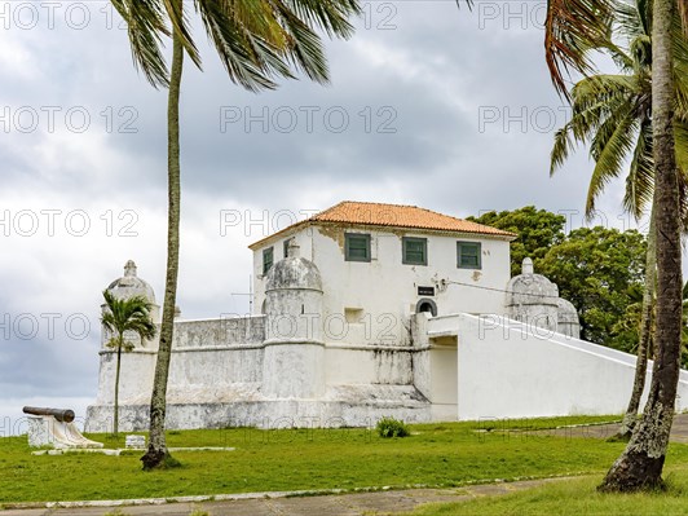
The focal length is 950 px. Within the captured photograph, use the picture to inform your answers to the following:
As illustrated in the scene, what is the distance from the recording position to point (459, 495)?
41.6 feet

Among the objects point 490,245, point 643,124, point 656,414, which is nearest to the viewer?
point 656,414

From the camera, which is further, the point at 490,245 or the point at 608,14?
the point at 490,245

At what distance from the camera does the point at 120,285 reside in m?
35.0

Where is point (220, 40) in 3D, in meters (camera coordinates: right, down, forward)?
(-1.68, -2.95, 12.93)

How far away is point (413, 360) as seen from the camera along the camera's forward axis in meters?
33.3

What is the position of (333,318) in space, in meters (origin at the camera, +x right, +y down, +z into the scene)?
(-0.38, 2.09, 32.63)

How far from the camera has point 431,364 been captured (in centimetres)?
3255

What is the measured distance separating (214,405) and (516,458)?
53.7ft

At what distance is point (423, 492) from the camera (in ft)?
43.4

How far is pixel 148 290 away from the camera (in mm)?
35051

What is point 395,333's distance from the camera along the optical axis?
33.7 meters

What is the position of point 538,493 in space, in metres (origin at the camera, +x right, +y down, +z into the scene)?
(2.23, 2.69, 10.88)

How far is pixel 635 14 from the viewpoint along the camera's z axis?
20.8 meters

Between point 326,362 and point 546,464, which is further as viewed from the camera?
point 326,362

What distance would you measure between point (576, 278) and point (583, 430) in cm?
2066

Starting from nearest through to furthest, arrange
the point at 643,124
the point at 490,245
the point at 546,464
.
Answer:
1. the point at 546,464
2. the point at 643,124
3. the point at 490,245

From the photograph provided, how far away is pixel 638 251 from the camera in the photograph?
42.0m

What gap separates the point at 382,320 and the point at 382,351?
116cm

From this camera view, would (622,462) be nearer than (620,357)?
Yes

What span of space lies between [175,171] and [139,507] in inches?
261

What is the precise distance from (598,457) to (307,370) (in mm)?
14849

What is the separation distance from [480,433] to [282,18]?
12.9 meters
